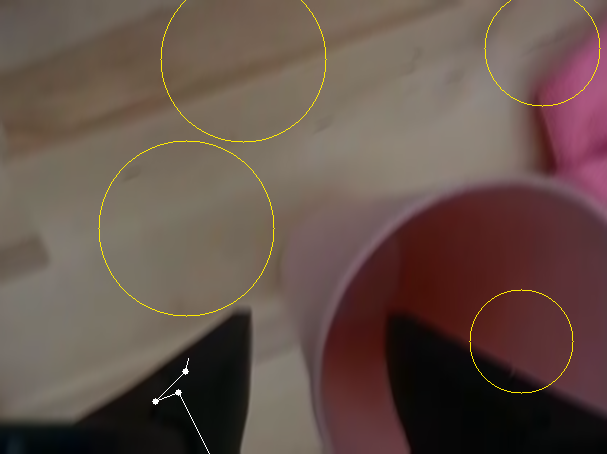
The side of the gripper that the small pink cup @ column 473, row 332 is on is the right.
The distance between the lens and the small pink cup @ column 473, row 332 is 0.151 metres.
